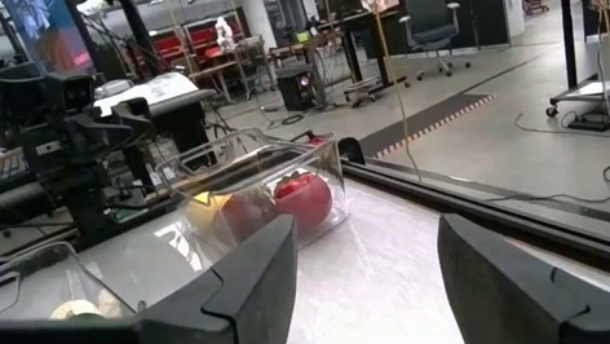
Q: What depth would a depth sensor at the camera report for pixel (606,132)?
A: 2.53 meters
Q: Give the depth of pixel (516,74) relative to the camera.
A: 4.31 meters
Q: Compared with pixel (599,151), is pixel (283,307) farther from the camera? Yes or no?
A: No
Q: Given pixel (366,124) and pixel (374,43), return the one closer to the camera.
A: Pixel (366,124)
